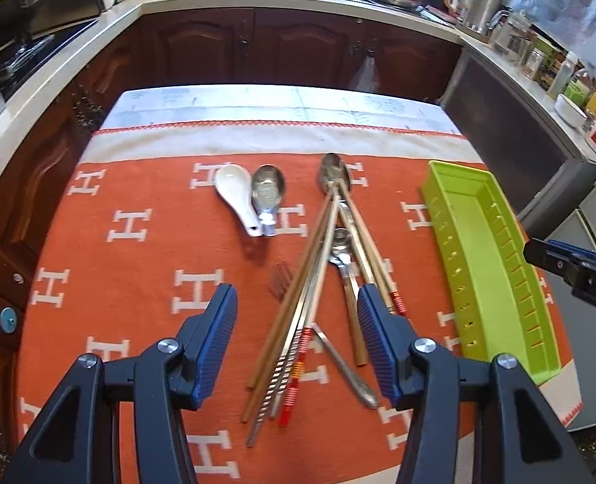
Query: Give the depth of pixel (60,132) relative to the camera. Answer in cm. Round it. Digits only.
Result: 38
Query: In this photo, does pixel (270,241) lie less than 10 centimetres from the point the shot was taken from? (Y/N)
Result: N.
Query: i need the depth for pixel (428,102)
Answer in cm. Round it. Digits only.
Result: 100
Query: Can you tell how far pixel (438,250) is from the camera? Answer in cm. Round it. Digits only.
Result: 33
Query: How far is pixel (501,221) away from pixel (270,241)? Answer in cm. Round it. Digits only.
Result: 31
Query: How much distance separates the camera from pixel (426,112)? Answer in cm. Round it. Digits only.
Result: 52
